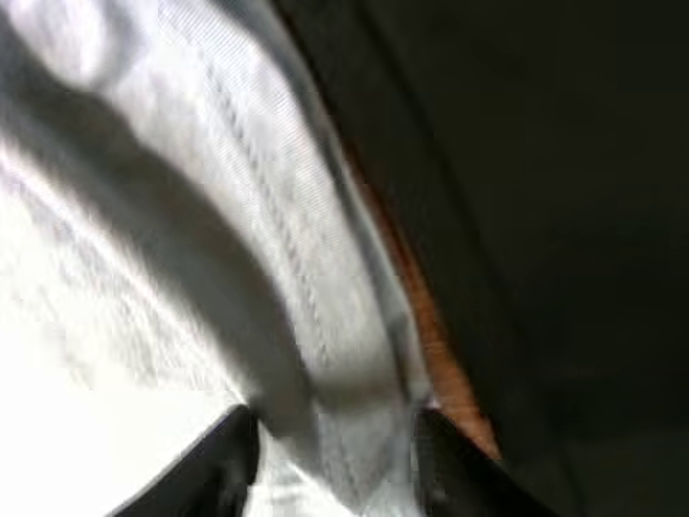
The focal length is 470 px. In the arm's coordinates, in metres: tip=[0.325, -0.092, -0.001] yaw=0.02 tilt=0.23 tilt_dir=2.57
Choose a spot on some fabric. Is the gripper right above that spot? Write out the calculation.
Fabric: pixel (142, 280)
Where the gripper would land: (344, 403)
Error right in the picture ~ -0.045 m
Error up in the picture ~ 0.026 m
Picture right, in the arm's axes = (cos(yaw), sin(yaw)) = (cos(0.02), sin(0.02)) = (1.000, 0.020)
Picture up, in the arm's axes = (-sin(yaw), cos(yaw)) = (-0.020, 1.000)
Move = error right * picture right + error up * picture up = -0.045 * (1.000, 0.020) + 0.026 * (-0.020, 1.000) = (-0.046, 0.025) m
Target = tip + move = (0.325, -0.092) + (-0.046, 0.025) = (0.279, -0.067) m
Length of the move = sqrt((-0.046)**2 + 0.025**2) = 0.052 m
Lined up (within 0.02 m)? 0.052 >= 0.02, so no
